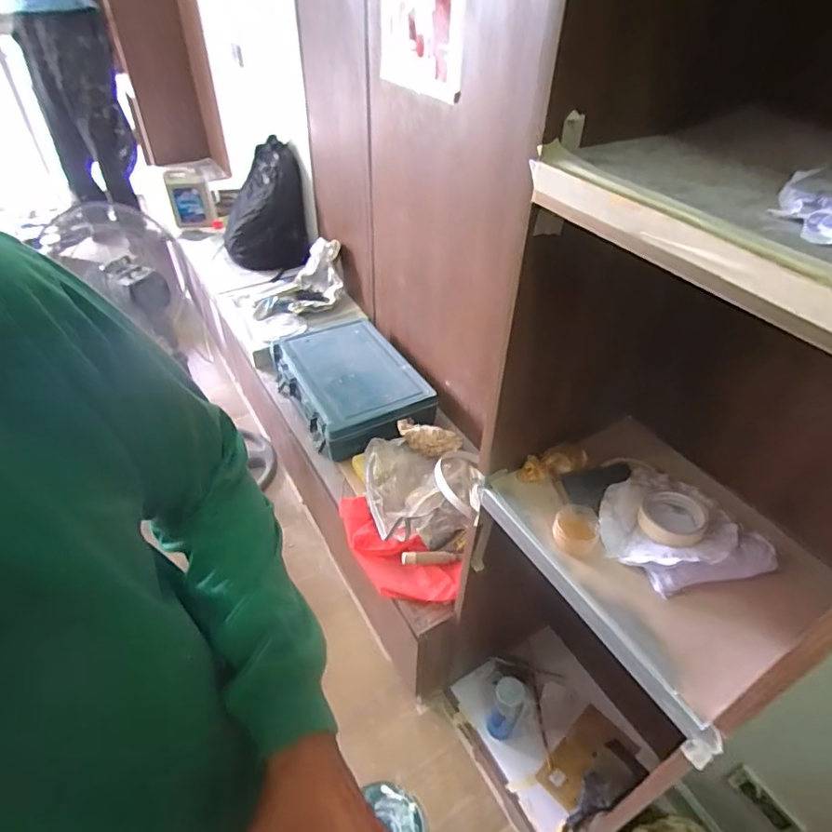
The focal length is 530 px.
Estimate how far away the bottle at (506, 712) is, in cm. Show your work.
Endpoints: (513, 676), (499, 740)
Actual size: about 15.1 cm
Size in pixels = sqrt((513 - 499)^2 + (740 - 676)^2) = 66 px
Depth = focal length * actual size / size in pixels = 530 * 15.1 / 66 = 121.3 cm
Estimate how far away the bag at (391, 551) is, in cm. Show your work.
Endpoints: (338, 511), (458, 589)
Actual size: about 33.1 cm
Size in pixels = sqrt((458 - 338)^2 + (589 - 511)^2) = 143 px
Depth = focal length * actual size / size in pixels = 530 * 33.1 / 143 = 122.7 cm
